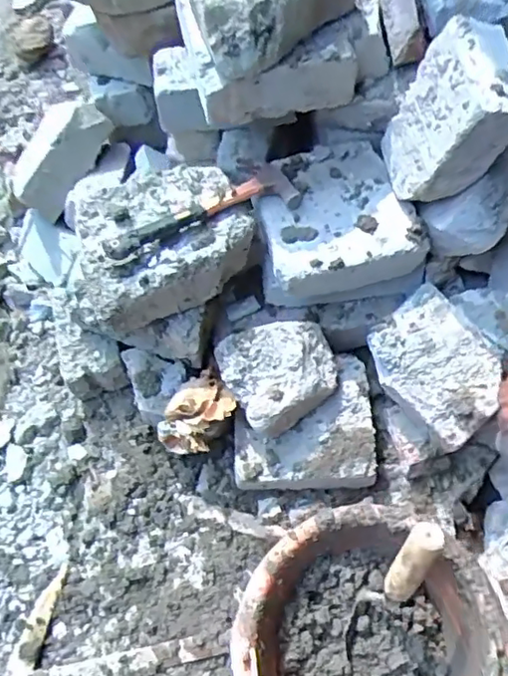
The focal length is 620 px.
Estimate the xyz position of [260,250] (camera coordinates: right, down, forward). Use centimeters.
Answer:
(1.0, -13.1, 93.7)

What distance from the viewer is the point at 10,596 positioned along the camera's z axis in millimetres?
862

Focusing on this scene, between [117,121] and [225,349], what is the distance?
1.724ft

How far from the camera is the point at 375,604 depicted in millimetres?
692

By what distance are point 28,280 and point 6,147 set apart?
0.24 meters

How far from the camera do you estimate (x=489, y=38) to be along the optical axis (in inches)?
27.77

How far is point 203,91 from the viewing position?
2.587ft

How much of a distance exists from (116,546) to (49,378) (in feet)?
1.02

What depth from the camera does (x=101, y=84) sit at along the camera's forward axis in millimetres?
1105

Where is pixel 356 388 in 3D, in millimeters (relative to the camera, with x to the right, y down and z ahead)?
(147, 73, 879)

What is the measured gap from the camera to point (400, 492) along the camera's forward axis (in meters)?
0.89

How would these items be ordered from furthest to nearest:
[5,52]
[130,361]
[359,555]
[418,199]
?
[5,52] > [130,361] > [418,199] > [359,555]

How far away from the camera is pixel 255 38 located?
0.72 m

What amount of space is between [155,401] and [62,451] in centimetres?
18.5

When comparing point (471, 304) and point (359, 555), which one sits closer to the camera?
point (359, 555)

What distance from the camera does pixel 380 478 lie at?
89.2cm

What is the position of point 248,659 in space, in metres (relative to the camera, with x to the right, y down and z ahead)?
(-0.006, 0.332, 0.620)

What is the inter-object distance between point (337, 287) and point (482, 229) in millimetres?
204

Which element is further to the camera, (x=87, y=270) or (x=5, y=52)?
(x=5, y=52)

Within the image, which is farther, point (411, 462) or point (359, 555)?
point (411, 462)

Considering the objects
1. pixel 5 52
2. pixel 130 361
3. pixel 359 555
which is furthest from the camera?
pixel 5 52

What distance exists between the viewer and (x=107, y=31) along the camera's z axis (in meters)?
1.01

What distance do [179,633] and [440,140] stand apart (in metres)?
0.70
